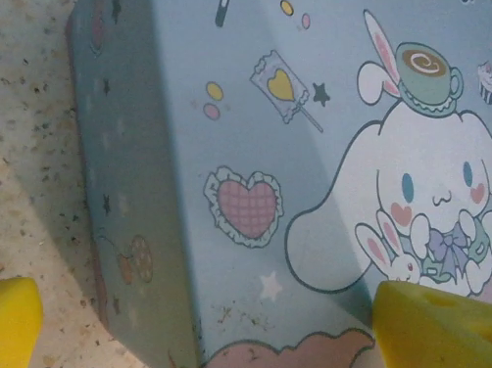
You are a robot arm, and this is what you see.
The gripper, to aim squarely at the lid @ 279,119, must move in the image up.
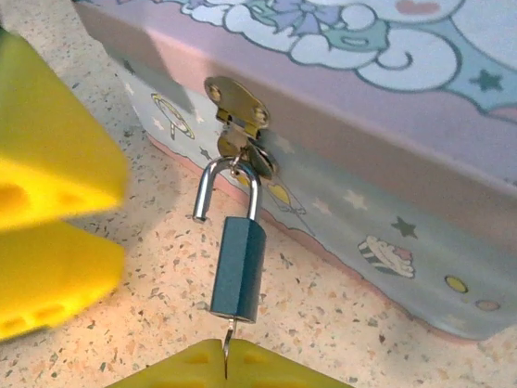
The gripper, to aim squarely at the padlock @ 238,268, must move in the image up.
